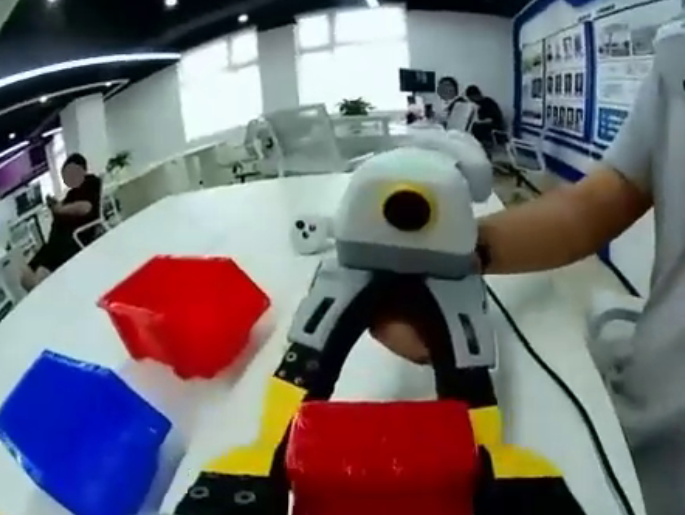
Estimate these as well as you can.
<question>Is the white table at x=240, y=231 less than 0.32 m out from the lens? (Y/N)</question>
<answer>N</answer>
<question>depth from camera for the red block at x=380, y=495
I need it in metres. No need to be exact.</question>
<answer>I'd say 0.08 m.</answer>
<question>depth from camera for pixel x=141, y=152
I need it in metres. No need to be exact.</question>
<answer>It's 4.84 m away.</answer>
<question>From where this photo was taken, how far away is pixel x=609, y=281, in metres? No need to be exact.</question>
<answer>That's 1.58 m.</answer>
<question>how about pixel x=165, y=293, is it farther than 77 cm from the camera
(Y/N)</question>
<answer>N</answer>
